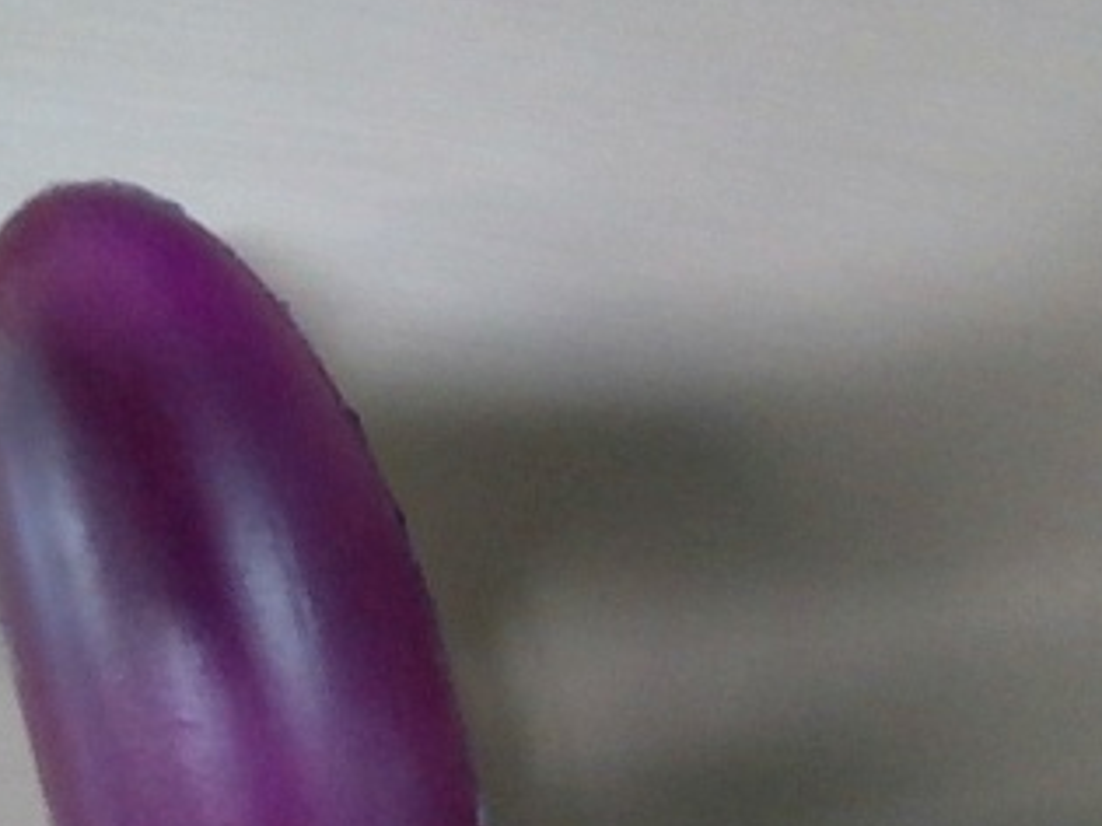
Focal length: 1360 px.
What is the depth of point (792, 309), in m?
0.16
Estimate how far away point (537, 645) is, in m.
0.16
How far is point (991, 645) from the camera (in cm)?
16.2
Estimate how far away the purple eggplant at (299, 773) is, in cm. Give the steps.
Physical size ≈ 3.8 cm
Opposite edges: (54, 817), (464, 744)
Size in pixels = √((464 − 54)² + (817 − 744)²) = 416 px
Distance = focal length × physical size ÷ size in pixels = 1360 × 3.8 ÷ 416 = 12.4 cm
